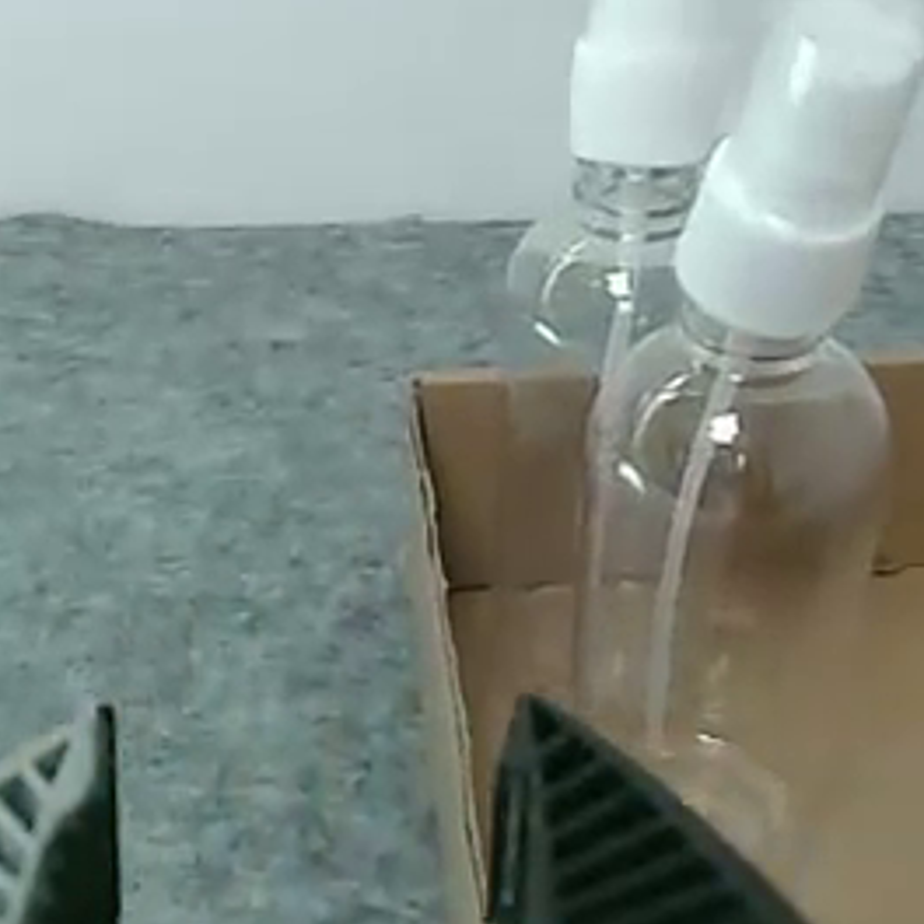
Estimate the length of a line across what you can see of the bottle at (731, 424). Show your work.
True size ≈ 4.2 cm
Endpoints: (595, 411), (887, 440)
Apparent size = sqrt((887 - 595)^2 + (440 - 411)^2) = 293 px
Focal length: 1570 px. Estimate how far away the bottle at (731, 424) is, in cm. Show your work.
Distance from the camera = focal length * true size / apparent size = 1570 * 4.2 / 293 = 22.5 cm
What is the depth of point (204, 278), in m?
0.455
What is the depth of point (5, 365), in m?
0.417
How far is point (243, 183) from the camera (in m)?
0.475
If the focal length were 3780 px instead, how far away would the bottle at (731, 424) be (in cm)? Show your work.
Distance from the camera = focal length * true size / apparent size = 3780 * 4.2 / 293 = 54.2 cm
